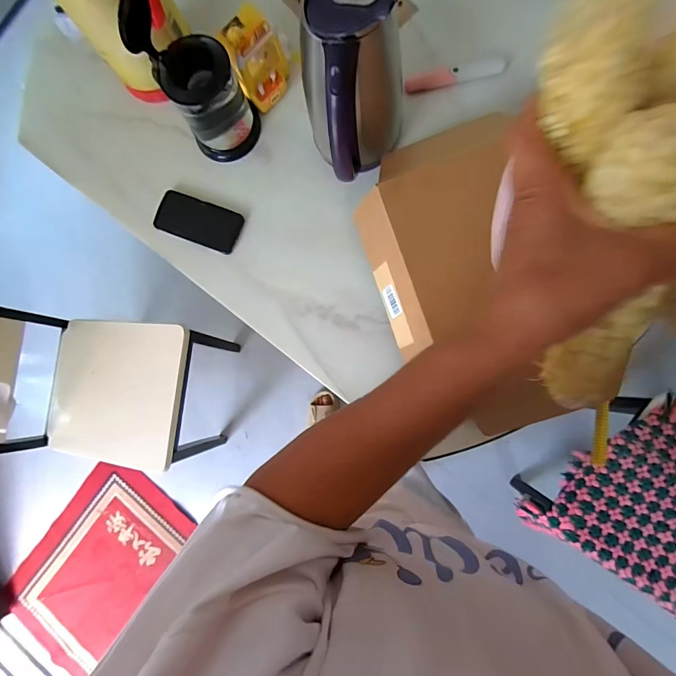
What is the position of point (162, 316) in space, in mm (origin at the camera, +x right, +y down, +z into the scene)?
(-722, -83, 1519)

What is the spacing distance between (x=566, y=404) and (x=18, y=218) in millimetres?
2109

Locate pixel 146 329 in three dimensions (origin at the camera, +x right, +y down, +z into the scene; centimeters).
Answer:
(-60.9, -2.5, 117.1)

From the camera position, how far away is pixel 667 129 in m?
0.167

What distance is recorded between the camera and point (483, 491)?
1325 mm

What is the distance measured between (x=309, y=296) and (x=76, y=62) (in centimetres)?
66.1

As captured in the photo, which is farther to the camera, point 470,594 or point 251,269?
point 251,269

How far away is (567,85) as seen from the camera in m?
0.199

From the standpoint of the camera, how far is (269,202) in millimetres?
693

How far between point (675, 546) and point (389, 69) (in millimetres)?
1136

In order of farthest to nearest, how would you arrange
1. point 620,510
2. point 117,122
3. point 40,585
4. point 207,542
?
point 40,585, point 620,510, point 117,122, point 207,542

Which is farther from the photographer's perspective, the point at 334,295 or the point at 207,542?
the point at 334,295

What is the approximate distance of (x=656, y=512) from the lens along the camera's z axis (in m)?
0.837

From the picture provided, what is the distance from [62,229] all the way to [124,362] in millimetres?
968

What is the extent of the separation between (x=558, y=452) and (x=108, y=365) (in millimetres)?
1475

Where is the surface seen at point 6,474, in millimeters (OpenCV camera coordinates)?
(-1281, 530, 1393)

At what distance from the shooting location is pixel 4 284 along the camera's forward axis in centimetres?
144.1

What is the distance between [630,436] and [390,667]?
956 mm

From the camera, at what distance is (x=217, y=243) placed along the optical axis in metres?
0.685

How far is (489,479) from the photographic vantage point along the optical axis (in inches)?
52.02

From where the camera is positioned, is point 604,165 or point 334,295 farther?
point 334,295

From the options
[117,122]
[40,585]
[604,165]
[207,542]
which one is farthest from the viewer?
[40,585]

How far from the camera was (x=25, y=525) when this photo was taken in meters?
1.490
